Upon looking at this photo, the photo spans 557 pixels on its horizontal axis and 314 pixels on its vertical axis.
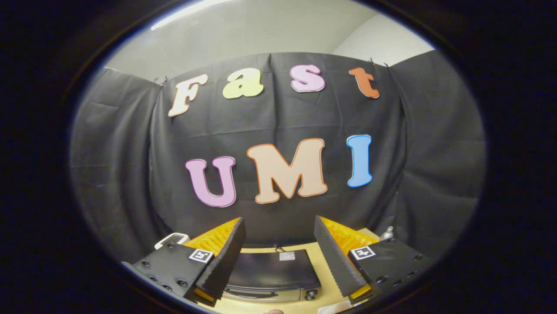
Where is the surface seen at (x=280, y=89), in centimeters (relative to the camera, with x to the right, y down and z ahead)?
(-1.0, -44.8, 67.5)

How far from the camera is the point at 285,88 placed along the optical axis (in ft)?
2.213

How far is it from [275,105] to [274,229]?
743mm

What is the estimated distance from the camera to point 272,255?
0.424 m

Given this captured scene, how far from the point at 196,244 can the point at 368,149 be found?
32.75 inches

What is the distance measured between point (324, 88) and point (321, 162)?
48.3 cm

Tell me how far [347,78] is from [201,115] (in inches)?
36.35

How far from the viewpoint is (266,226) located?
26.86 inches

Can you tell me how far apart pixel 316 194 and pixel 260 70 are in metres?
0.865

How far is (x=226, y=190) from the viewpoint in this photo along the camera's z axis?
672 mm

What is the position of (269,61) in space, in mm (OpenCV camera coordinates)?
(-77, -725, 674)

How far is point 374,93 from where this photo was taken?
68.5 centimetres

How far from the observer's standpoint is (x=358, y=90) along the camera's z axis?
26.82 inches

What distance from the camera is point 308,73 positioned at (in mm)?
680

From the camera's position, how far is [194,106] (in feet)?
2.206

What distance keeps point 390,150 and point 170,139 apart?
1.351 metres

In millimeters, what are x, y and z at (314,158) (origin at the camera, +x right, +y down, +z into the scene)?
(156, -24, 671)

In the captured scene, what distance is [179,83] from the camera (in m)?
0.671
